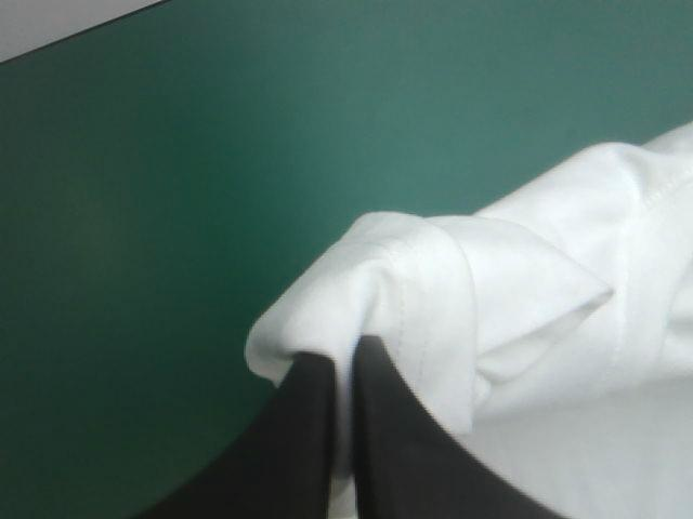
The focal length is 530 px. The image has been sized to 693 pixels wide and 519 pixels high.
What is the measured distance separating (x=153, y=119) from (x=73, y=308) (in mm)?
111

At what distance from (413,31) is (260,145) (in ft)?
0.344

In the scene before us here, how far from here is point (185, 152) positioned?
0.296 meters

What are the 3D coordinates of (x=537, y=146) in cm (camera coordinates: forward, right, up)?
(27.3, 9.9, 4.4)

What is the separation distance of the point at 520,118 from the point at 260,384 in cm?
18.8

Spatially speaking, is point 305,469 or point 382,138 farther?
point 382,138

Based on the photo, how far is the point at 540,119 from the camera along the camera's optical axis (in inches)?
10.86

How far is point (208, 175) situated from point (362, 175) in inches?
3.30

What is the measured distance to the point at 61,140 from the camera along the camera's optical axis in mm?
307

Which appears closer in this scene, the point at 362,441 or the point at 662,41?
the point at 362,441

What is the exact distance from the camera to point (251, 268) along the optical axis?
0.906ft

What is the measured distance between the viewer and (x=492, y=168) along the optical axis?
0.273m

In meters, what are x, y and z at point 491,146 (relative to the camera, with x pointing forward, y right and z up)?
(0.276, 0.076, 0.045)

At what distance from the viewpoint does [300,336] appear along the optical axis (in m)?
0.110

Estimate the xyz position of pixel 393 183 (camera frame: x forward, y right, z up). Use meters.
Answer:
(0.277, 0.027, 0.026)

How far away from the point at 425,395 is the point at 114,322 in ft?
0.637

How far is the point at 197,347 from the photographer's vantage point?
0.270 metres

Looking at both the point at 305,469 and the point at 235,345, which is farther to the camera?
the point at 235,345

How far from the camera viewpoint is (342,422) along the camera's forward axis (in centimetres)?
10.5

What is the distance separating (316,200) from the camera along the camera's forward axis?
0.280 m
